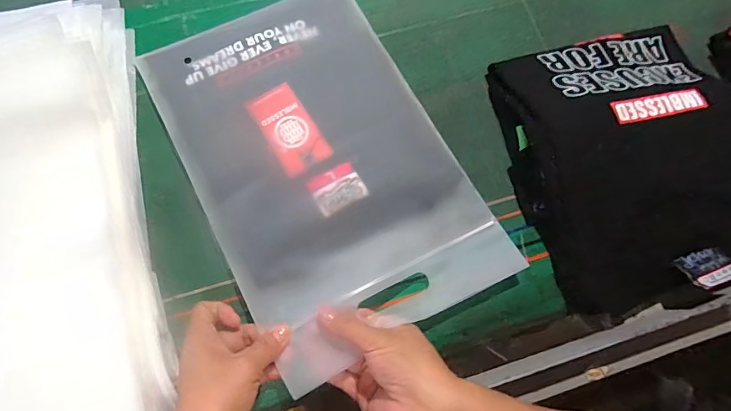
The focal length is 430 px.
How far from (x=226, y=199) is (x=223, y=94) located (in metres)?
0.109

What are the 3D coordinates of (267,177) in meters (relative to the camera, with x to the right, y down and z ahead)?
(-0.094, -0.027, 0.400)

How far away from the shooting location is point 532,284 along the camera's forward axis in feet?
1.413

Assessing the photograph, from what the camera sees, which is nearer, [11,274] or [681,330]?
[11,274]

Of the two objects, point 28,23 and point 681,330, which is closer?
point 28,23

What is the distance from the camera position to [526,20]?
19.91 inches

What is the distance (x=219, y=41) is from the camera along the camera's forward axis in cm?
43.6

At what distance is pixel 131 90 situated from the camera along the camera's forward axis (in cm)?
42.4

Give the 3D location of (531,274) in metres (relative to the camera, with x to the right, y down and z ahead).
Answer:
(0.158, 0.066, 0.431)

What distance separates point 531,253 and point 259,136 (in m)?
0.289

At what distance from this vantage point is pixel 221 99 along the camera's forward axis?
0.417 m

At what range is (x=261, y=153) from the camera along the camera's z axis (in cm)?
40.5

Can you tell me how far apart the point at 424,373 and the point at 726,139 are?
0.442m

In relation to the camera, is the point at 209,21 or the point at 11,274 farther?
the point at 209,21

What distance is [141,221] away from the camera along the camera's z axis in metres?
0.386

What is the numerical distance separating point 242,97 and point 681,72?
46.0 cm

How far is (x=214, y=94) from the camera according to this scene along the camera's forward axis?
41.9cm

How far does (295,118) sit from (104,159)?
183 mm

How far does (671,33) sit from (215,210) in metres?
0.542

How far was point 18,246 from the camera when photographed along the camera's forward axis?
0.373 meters

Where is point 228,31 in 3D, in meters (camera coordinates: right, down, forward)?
(-0.147, -0.185, 0.441)
